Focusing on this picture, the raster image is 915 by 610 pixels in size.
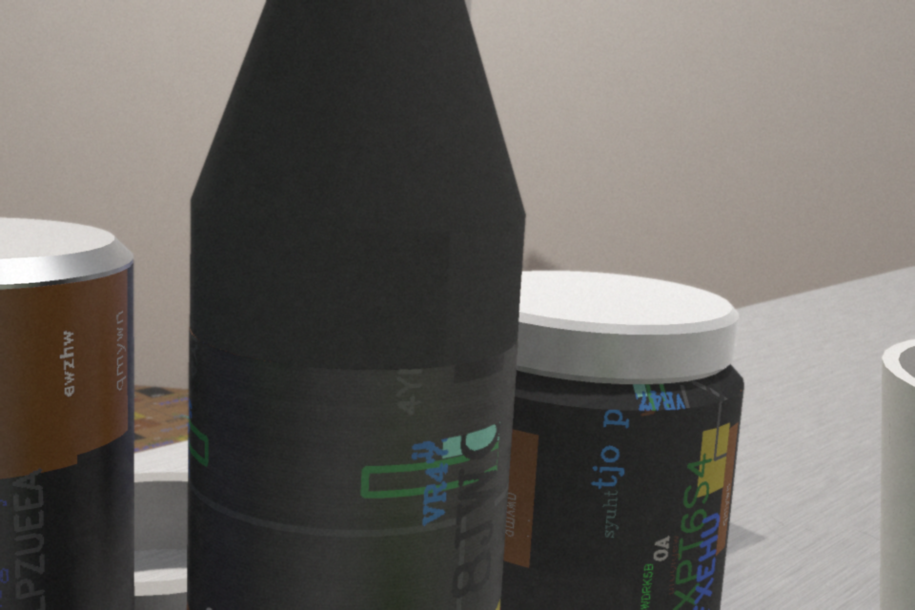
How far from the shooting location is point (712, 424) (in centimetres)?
29.2

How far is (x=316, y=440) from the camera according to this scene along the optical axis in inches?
7.45

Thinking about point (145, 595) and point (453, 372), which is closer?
point (453, 372)

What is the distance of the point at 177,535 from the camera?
38.9 cm

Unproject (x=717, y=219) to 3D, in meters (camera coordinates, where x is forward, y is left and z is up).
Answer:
(3.122, -0.694, 0.228)

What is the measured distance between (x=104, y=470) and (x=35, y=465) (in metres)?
0.02

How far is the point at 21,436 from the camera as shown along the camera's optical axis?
23.0 centimetres

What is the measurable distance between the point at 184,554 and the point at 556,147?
280.4 centimetres

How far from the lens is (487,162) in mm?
195

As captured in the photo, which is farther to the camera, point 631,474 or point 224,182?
point 631,474

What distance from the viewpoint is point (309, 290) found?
0.18 meters

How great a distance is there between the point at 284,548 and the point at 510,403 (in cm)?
4.7

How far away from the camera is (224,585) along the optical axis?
0.662 ft

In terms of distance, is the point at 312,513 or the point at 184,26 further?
the point at 184,26

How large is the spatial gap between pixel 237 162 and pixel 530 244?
9.851ft

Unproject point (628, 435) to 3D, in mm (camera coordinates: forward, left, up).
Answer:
(282, -41, -31)

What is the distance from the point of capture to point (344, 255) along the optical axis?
7.20 inches

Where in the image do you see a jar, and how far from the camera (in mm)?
[620,445], 282 mm
